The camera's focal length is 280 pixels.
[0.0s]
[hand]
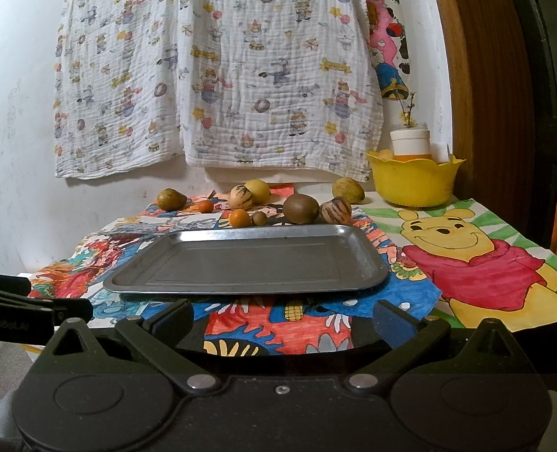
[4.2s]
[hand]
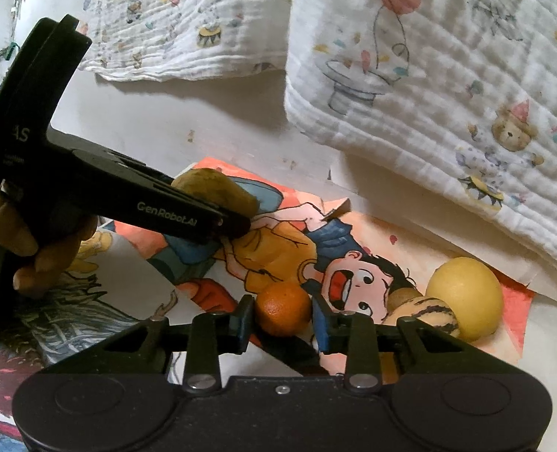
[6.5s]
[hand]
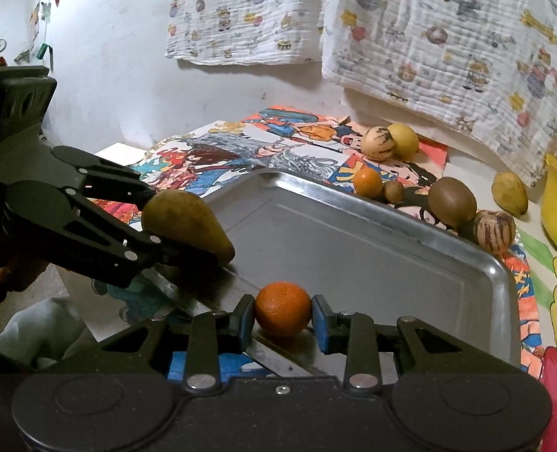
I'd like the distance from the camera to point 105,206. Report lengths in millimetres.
about 277 mm
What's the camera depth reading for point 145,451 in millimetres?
about 31 mm
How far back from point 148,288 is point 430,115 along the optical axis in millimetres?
about 196 mm
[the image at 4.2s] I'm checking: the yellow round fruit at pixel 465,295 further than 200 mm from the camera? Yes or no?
no
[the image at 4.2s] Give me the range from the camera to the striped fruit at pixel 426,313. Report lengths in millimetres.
about 118 mm
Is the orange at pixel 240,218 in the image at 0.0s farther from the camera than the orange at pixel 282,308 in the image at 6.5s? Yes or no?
yes
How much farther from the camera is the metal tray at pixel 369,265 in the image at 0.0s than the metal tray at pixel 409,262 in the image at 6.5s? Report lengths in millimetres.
48 mm
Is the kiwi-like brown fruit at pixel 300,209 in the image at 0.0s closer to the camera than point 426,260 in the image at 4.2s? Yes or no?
no
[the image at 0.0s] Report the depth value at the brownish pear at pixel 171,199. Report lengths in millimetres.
about 606 mm
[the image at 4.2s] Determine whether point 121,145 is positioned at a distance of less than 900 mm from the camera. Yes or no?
yes
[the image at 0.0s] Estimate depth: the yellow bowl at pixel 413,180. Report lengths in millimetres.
about 454 mm
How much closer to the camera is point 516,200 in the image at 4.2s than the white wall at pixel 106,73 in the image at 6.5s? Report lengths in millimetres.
803 mm
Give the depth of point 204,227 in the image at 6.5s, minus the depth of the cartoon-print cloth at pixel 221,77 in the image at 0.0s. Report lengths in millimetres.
-386 mm
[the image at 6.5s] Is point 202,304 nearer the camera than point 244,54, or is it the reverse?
point 202,304
